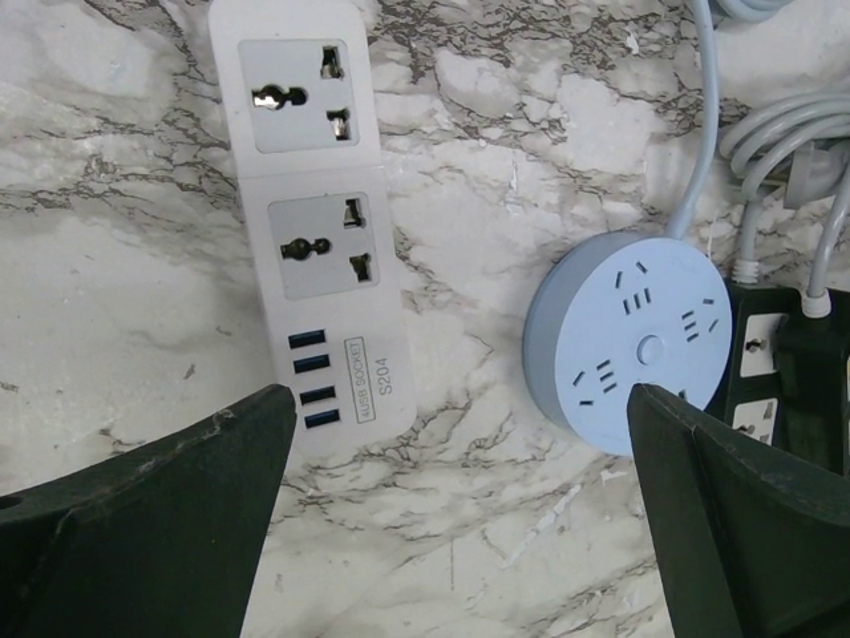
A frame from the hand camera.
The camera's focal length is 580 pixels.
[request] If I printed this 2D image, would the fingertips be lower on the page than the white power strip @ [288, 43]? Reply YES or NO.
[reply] YES
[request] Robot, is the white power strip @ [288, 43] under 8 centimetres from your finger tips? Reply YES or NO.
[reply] NO
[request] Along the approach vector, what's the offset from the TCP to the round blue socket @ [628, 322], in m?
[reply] 0.091 metres
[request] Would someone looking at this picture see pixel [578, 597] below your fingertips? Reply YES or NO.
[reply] YES
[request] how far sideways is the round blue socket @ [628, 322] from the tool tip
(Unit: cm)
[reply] 7.2 centimetres to the right
